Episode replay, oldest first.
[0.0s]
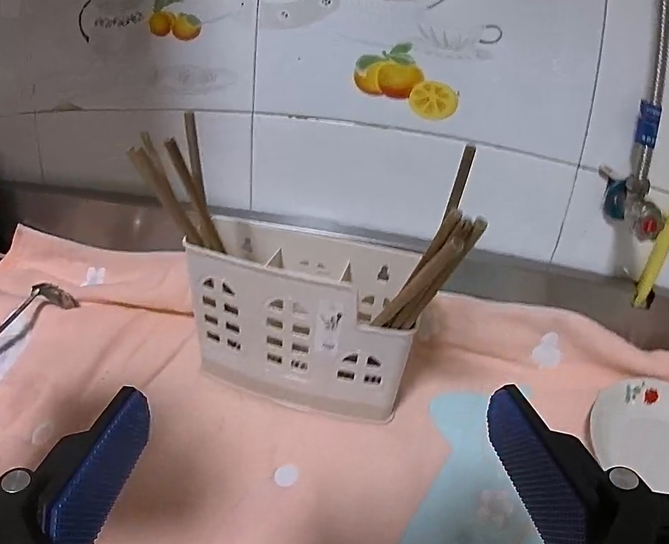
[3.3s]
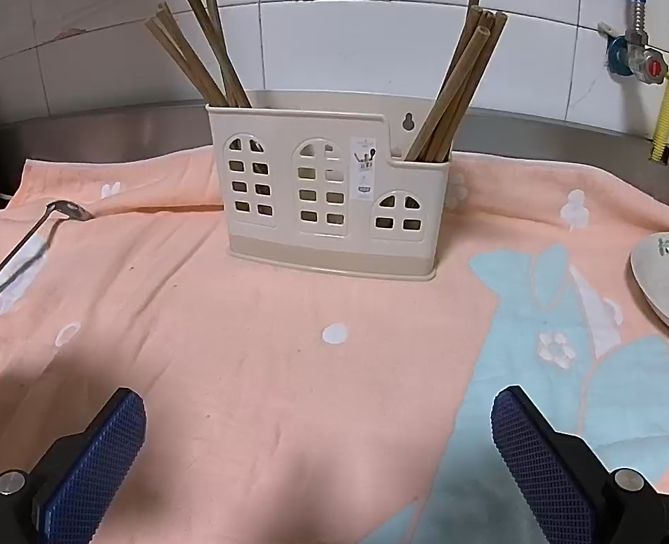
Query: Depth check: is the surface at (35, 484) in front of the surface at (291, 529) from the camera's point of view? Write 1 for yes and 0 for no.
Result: 1
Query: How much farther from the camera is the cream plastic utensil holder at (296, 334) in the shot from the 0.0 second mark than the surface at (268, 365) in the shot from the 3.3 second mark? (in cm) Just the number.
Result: 4.7
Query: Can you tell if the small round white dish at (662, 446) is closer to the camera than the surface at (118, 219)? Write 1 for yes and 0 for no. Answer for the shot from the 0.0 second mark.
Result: 1
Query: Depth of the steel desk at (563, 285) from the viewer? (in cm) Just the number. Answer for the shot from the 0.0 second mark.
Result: 40.6
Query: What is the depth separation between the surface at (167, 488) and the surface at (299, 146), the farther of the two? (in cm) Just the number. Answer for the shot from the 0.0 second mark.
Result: 13.4
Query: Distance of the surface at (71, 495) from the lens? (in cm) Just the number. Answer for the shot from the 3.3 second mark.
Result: 6.5
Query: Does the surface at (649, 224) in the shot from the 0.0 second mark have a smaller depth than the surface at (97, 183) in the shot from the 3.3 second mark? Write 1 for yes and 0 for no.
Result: 1
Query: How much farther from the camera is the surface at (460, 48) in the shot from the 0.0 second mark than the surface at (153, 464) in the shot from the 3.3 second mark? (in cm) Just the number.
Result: 12.0
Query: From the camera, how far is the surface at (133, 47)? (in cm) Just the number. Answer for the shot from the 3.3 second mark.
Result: 42.2
